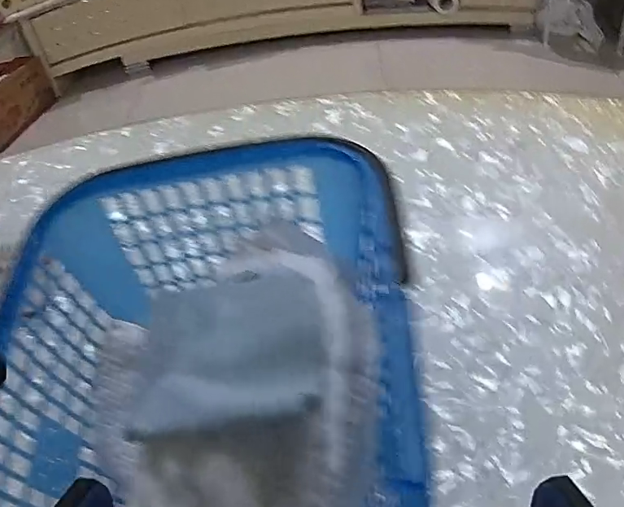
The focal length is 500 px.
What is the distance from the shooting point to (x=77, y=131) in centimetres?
140.0

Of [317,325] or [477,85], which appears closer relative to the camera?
[317,325]

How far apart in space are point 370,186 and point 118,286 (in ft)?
0.465

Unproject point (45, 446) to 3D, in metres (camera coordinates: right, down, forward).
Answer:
(-0.117, 0.079, 0.182)

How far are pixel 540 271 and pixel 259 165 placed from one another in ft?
0.717

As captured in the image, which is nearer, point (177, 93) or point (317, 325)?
point (317, 325)

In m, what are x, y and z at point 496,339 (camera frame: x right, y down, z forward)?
(0.120, 0.053, 0.304)

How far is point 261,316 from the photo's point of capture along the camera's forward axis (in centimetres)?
20.7

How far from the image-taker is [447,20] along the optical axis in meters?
1.468

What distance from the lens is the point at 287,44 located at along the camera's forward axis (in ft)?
5.046

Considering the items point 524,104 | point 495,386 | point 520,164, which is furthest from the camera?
point 524,104

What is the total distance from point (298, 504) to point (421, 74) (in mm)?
1344

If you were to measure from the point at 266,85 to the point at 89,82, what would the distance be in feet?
2.396

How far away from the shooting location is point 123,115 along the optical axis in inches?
55.17

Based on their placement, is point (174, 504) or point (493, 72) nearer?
point (174, 504)

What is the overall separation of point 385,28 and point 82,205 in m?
1.542

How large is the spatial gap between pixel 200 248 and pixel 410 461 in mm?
176

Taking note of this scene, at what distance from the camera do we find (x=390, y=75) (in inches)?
52.83

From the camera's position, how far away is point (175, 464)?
0.609 feet

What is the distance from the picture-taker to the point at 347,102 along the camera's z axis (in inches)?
19.78

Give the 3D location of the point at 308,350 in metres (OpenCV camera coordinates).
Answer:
(-0.001, 0.037, 0.191)

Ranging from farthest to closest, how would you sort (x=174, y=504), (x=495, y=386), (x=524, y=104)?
(x=524, y=104), (x=495, y=386), (x=174, y=504)

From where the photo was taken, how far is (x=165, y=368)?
0.204 meters
